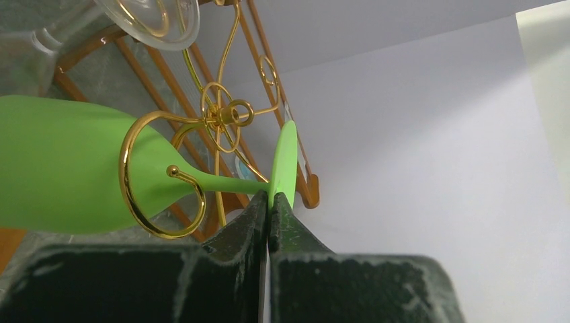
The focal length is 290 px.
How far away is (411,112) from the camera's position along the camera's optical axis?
0.760 m

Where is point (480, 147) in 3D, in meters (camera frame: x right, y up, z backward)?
(0.484, 0.038, -0.707)

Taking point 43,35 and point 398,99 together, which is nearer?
point 43,35

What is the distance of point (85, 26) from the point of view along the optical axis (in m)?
0.500

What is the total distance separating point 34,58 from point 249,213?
48.4 cm

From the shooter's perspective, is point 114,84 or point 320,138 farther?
point 320,138

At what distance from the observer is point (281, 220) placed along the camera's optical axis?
0.103m

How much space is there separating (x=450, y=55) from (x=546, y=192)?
399 millimetres

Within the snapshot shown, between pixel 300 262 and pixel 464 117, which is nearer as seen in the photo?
pixel 300 262

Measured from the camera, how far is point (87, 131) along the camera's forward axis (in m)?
0.147

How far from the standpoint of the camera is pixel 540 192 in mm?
665

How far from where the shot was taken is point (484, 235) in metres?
0.681

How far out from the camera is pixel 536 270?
646 mm

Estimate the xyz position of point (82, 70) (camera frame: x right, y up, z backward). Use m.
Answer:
(-0.337, 0.155, -0.479)

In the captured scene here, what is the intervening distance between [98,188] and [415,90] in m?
0.788

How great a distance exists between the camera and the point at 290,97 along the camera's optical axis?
0.864m

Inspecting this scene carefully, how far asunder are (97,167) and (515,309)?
85.8cm
